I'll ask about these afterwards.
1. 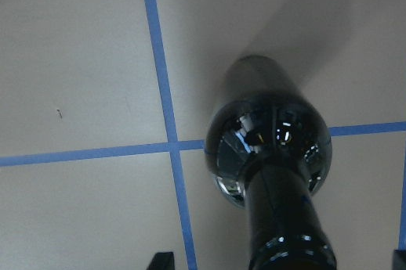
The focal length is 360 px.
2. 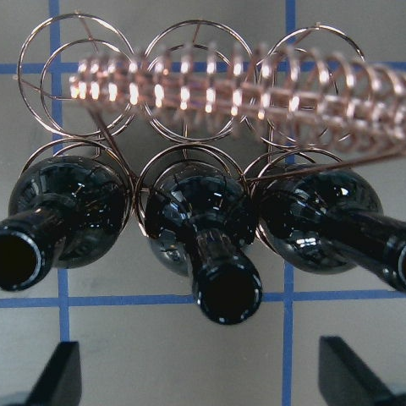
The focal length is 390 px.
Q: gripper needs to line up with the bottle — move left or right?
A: Left
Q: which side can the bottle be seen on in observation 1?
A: Right
